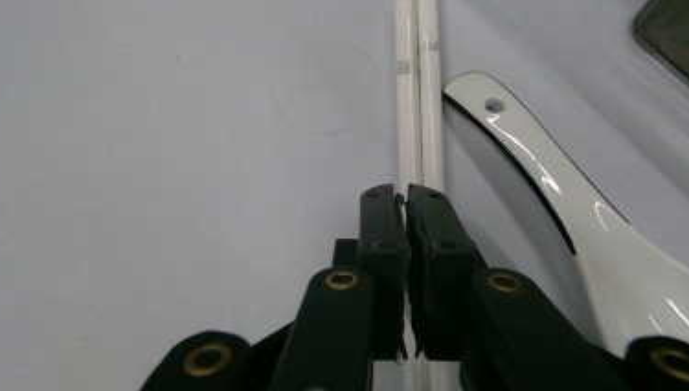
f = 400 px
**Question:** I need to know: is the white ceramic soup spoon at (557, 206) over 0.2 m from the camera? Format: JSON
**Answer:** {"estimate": false}

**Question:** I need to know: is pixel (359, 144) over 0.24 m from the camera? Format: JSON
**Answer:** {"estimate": false}

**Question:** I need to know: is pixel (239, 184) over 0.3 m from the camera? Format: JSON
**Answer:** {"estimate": false}

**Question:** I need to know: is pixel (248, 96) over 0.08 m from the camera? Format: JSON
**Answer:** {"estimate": true}

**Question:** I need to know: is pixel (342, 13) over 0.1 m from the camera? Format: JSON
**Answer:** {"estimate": true}

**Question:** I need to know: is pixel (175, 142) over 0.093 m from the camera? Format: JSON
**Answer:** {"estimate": true}

